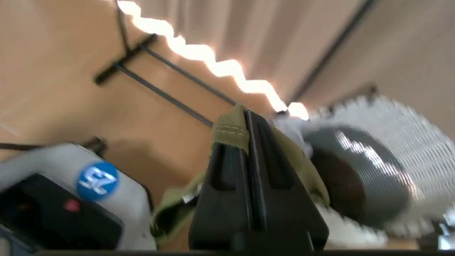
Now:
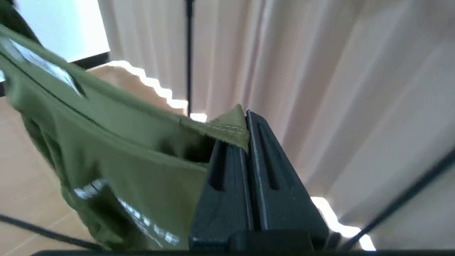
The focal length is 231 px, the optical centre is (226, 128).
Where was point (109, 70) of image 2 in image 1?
out of view
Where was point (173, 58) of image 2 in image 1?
out of view
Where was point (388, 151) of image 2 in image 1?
[331, 17]
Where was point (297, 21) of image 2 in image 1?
out of view
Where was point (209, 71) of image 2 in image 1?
out of view
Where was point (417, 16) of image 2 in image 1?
out of view
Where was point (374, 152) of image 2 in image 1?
[317, 21]
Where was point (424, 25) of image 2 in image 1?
out of view
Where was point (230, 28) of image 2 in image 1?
out of view
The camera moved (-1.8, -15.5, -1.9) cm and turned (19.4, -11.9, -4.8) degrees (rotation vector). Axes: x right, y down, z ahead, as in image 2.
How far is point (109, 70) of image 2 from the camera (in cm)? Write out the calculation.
Match in image 1: out of view, so can't triangulate
Depth by eye ≈ 168.9 cm
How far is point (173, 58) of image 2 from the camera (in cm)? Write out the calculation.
Match in image 1: out of view, so can't triangulate
Depth by eye ≈ 123.6 cm
